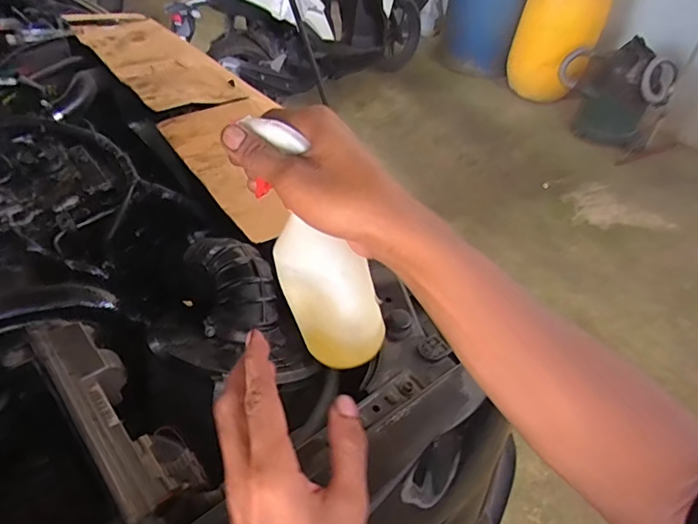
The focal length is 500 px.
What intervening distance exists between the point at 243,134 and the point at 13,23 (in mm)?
1117

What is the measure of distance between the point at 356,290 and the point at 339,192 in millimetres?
106

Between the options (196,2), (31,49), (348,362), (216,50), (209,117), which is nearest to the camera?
(348,362)

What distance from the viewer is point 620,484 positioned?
32.3 cm

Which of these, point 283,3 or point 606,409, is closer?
point 606,409

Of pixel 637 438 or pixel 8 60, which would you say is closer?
pixel 637 438

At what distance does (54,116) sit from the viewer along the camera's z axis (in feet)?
3.038

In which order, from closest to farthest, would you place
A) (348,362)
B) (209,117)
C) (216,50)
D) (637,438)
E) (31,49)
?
(637,438)
(348,362)
(209,117)
(31,49)
(216,50)

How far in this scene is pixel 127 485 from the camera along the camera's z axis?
419 millimetres

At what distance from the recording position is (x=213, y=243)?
720 millimetres

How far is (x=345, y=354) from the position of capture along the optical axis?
39.9 cm

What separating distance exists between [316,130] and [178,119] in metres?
0.701

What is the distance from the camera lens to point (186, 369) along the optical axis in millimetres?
607

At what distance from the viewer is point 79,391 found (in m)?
0.484

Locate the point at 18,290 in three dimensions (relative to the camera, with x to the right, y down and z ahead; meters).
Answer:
(-0.511, 0.044, 0.776)

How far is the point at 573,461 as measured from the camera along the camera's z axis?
333mm

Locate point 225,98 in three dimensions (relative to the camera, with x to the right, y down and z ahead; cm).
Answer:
(-24.5, -32.4, 99.5)

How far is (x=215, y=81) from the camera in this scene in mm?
1044

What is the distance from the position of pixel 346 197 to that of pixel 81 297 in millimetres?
588

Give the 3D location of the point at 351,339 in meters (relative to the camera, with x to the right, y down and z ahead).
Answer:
(0.002, 0.062, 0.397)

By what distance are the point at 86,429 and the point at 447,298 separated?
350 mm

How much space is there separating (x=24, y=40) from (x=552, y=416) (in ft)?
4.015

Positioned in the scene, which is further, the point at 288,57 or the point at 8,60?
the point at 288,57
